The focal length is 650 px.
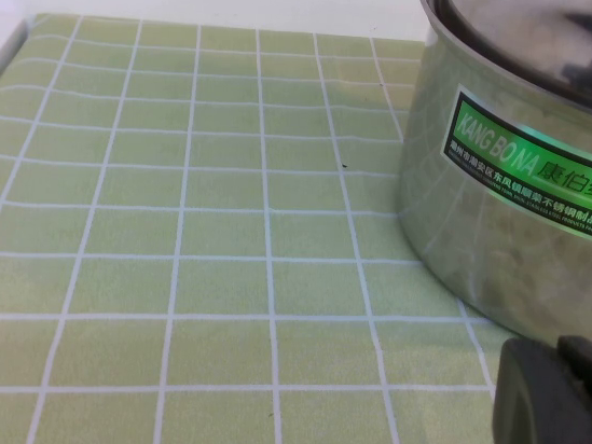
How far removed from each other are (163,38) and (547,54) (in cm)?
40.7

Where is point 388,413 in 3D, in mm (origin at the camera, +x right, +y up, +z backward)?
(42, -87, -298)

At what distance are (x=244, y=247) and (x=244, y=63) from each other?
0.244 meters

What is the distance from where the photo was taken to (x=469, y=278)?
34.0 cm

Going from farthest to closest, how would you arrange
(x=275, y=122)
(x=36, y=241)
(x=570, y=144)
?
(x=275, y=122) > (x=36, y=241) > (x=570, y=144)

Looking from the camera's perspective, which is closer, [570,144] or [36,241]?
[570,144]

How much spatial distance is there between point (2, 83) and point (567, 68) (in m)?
0.410

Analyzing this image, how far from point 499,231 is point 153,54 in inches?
14.43

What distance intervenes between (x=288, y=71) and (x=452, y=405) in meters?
0.346

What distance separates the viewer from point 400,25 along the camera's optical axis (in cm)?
62.8

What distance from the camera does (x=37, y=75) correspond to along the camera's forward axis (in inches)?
20.14

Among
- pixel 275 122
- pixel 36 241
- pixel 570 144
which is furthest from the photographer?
pixel 275 122

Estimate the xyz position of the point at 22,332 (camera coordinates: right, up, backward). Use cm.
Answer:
(-13.1, -5.3, -31.3)

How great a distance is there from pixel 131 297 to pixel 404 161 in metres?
0.174

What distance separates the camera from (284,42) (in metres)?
0.609

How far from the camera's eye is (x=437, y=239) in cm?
35.2

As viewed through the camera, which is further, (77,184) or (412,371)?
(77,184)

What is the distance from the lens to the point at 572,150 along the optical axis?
0.859ft

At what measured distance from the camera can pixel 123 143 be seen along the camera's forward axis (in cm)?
45.0

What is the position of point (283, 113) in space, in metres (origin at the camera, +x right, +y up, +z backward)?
(-0.010, 0.085, -0.506)

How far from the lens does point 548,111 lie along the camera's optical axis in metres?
0.259

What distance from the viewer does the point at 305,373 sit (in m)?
0.311

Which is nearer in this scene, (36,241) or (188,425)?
(188,425)
